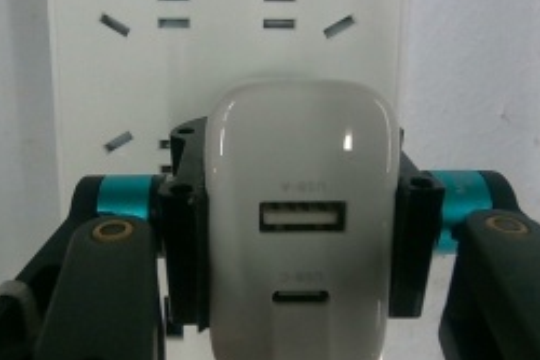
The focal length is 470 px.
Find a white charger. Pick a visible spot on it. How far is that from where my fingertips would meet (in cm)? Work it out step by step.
Where the fingertips would meet: pixel (280, 207), depth ~ 11.2 cm
White charger: pixel (303, 134), depth ~ 6.8 cm
Forward = object depth - fingertip depth = 6.8 - 11.2 = -4.4 cm
Right of the fingertips ~ 0.0 cm
Down from the fingertips ~ -1.3 cm
Total distance = sqrt(forward**2 + right**2 + down**2) = sqrt((-4.4)**2 + 0.0**2 + (-1.3)**2) = 4.6 cm
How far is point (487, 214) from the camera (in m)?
0.07
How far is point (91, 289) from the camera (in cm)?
5.5
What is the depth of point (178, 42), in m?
0.11
